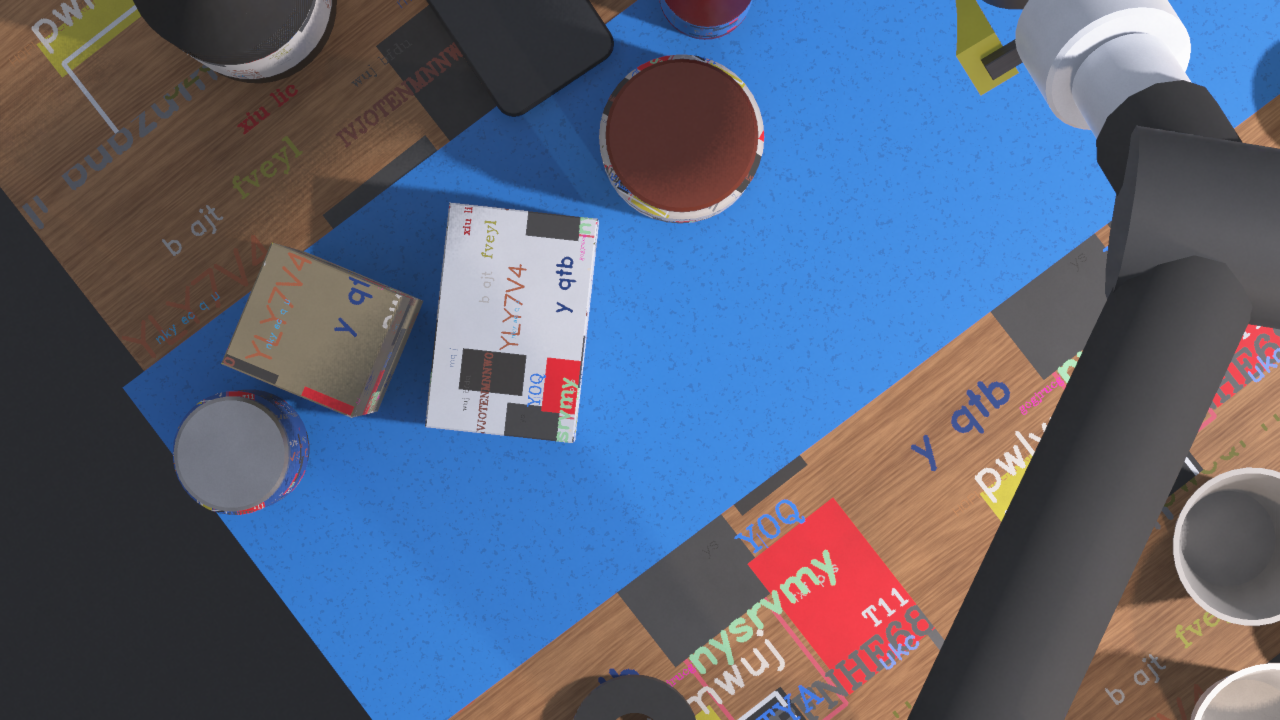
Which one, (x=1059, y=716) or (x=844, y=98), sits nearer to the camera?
(x=1059, y=716)

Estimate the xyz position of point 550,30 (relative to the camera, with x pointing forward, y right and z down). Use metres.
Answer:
(2.332, -0.049, -0.180)

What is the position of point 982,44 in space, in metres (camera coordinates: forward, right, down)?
(2.057, 0.165, -0.152)

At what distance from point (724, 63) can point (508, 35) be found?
120 mm

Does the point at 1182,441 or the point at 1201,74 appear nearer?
the point at 1182,441

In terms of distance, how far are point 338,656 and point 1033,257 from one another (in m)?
0.440

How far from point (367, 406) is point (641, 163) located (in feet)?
0.630

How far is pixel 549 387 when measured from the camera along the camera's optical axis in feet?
7.460

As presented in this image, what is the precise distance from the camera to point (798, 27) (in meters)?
2.340

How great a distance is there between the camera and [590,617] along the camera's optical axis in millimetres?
2343

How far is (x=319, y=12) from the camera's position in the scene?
7.344 feet

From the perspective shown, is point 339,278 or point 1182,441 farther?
point 339,278

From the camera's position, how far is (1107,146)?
77.90 inches

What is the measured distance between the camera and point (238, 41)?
2102mm

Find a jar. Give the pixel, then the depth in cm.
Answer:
[240,451], 222.8 cm

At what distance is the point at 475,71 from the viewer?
2.333 metres

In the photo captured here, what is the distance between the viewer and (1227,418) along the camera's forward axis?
2342mm

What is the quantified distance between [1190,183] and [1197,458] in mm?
453
